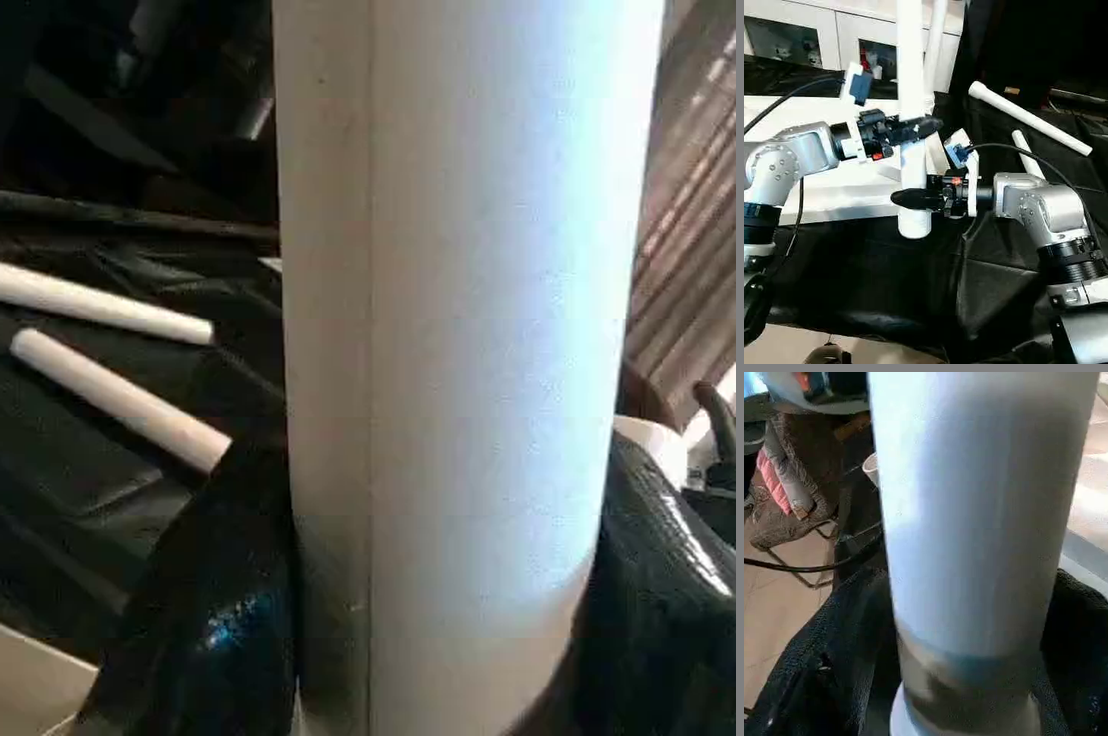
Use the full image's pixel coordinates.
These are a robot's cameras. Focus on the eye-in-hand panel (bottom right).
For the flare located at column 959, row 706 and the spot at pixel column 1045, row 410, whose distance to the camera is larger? The flare located at column 959, row 706
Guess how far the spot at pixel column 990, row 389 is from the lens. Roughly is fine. 5 centimetres
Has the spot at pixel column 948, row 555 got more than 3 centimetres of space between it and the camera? Yep
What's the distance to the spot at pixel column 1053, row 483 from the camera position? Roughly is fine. 6 centimetres
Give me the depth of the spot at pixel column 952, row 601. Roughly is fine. 6 centimetres
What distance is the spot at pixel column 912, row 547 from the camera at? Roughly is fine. 6 centimetres
